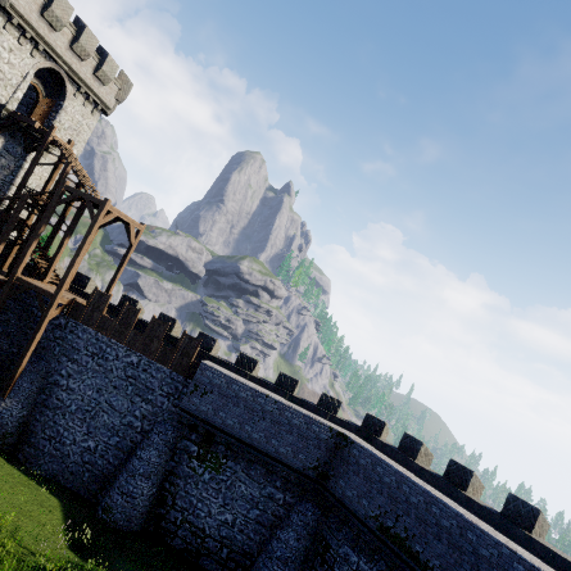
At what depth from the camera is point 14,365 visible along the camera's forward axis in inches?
934

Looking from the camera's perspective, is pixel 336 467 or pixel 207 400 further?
pixel 207 400

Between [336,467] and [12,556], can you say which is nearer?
[12,556]

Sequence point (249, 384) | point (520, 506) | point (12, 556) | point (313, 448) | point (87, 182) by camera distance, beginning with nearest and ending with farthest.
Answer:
1. point (12, 556)
2. point (520, 506)
3. point (313, 448)
4. point (249, 384)
5. point (87, 182)

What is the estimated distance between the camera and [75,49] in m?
29.0

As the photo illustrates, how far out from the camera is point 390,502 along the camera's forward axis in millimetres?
15964

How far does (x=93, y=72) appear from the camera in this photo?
102 feet

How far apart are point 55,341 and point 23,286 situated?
3479mm

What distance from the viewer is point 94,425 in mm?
22256

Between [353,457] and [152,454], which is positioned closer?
[353,457]

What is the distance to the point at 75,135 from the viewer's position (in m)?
32.5

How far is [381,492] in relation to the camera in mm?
16469

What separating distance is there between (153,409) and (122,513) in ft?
16.4

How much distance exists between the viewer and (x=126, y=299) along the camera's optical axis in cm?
2761

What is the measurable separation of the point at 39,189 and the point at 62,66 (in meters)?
8.60

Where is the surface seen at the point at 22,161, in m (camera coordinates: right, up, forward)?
(-17.93, 8.38, 29.42)

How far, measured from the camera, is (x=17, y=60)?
2669cm

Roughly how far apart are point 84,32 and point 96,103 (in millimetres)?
5015

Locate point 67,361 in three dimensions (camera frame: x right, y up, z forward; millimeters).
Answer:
(-12148, -4343, 23302)

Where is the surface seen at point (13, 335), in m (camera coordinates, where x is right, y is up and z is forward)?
(-15.43, -2.96, 23.92)

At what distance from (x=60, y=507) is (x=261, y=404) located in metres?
10.3

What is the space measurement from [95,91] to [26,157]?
711 cm

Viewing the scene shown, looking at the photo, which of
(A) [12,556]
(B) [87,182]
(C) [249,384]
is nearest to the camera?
(A) [12,556]
